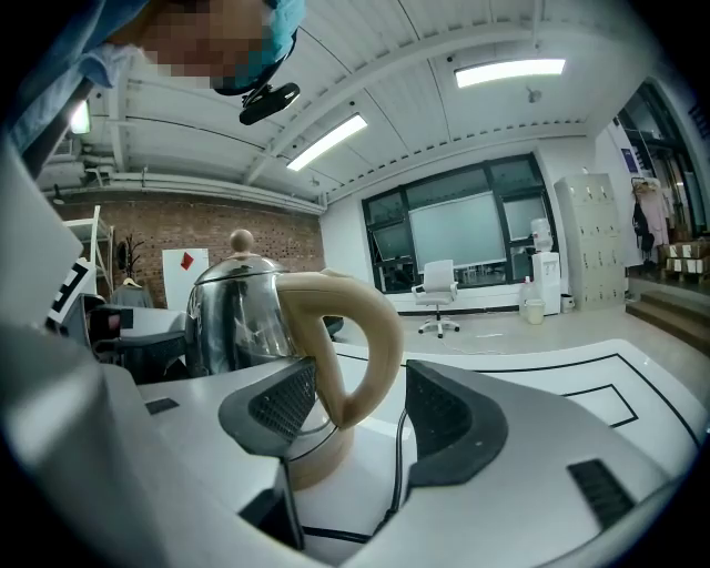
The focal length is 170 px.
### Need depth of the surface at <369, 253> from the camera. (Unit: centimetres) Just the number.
677.3

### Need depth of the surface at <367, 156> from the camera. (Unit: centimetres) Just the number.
484.0

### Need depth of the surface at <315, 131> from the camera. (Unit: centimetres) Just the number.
341.8

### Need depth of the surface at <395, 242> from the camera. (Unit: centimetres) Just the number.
639.9

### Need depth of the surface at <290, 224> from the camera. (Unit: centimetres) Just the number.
634.3

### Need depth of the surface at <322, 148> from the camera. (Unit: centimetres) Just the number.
329.2

